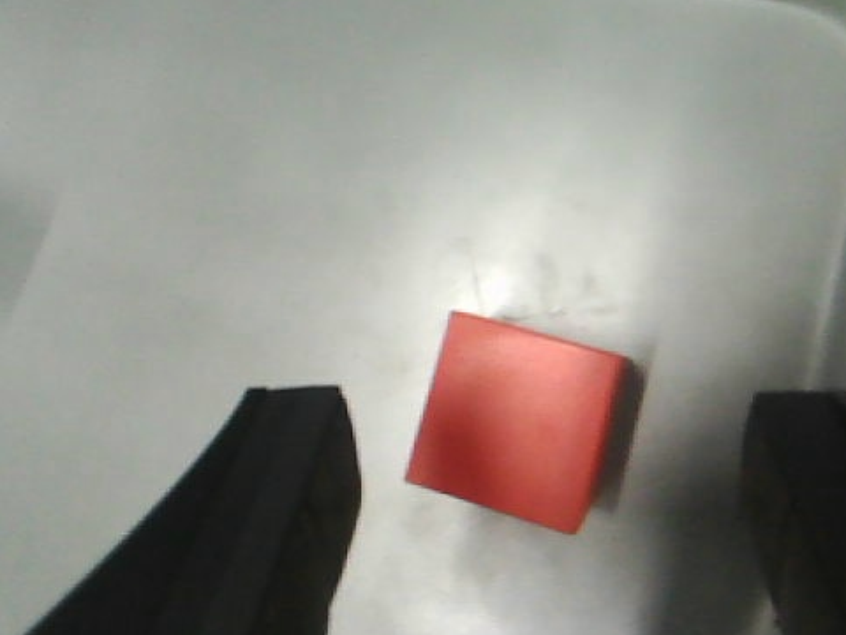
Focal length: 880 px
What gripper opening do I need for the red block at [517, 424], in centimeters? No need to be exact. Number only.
4
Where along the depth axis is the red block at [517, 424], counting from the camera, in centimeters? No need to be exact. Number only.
17
